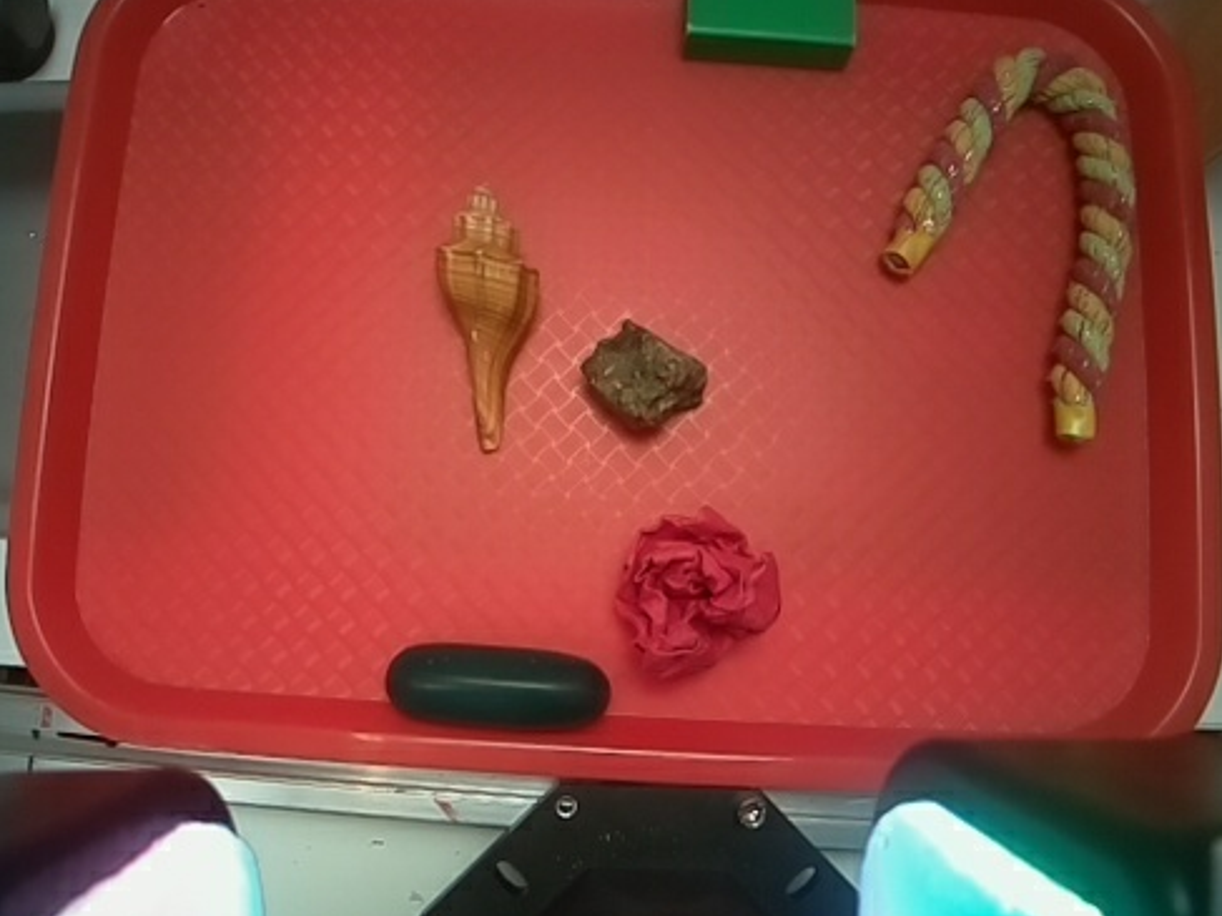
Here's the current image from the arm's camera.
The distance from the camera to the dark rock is 27.1 centimetres.
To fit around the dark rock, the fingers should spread 3.9 centimetres.
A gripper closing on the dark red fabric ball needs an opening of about 4.7 centimetres.
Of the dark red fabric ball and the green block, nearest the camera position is the dark red fabric ball.
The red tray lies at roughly 28.9 centimetres from the camera.
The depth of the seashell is 27.4 centimetres.
